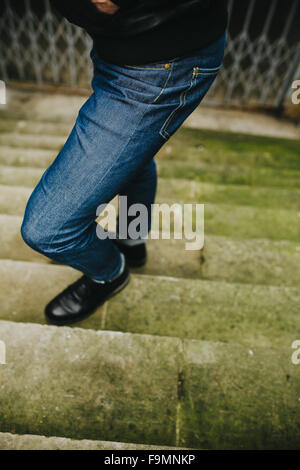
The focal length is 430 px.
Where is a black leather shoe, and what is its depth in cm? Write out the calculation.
Position in the image: (83, 299)
Opposite edges: (46, 318), (128, 275)
Span in pixels = sqrt((128 - 46)^2 + (318 - 275)^2) = 93 px
True span: about 27.3 cm
Distance from the camera = focal length * true span / span in pixels = 430 * 27.3 / 93 = 126.2 cm
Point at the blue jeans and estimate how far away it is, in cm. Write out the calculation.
Position in the image: (113, 155)
Opposite edges: (45, 255), (223, 37)
Span in pixels = sqrt((223 - 45)^2 + (255 - 37)^2) = 281 px
True span: about 62.6 cm
Distance from the camera = focal length * true span / span in pixels = 430 * 62.6 / 281 = 95.8 cm
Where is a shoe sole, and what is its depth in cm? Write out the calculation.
Position in the image: (94, 310)
Opposite edges: (49, 324), (129, 280)
Span in pixels = sqrt((129 - 49)^2 + (324 - 280)^2) = 91 px
True span: about 26.9 cm
Distance from the camera = focal length * true span / span in pixels = 430 * 26.9 / 91 = 127.1 cm
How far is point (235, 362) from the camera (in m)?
1.161
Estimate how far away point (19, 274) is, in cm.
139.0
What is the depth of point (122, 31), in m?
0.863
